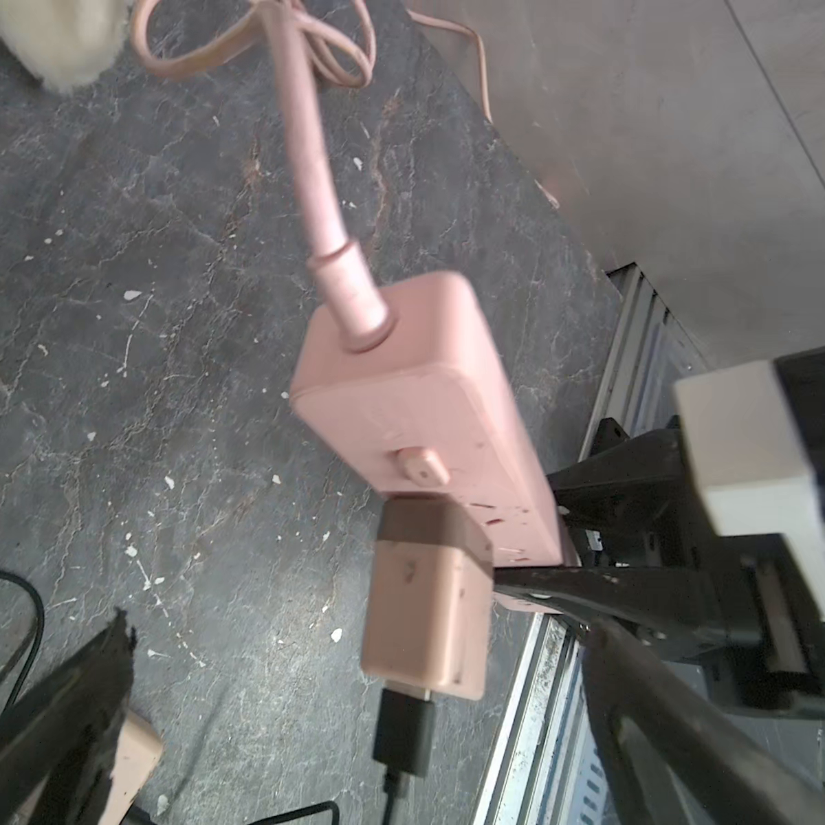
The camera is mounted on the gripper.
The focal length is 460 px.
Lining the jaws up with the pink power strip requires a translation of 11 mm to the right and 41 mm up.
